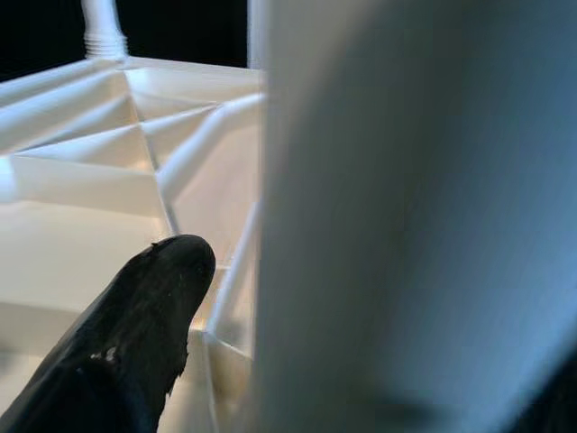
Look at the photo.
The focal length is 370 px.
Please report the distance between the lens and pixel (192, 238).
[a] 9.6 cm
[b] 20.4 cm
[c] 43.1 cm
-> [a] 9.6 cm
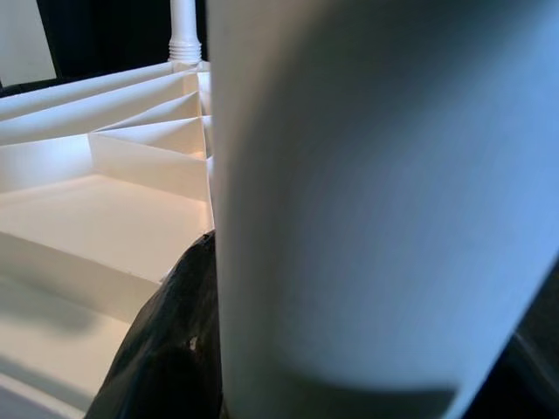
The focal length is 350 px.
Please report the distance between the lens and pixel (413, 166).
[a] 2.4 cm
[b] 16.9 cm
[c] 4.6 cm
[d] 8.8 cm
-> [c] 4.6 cm
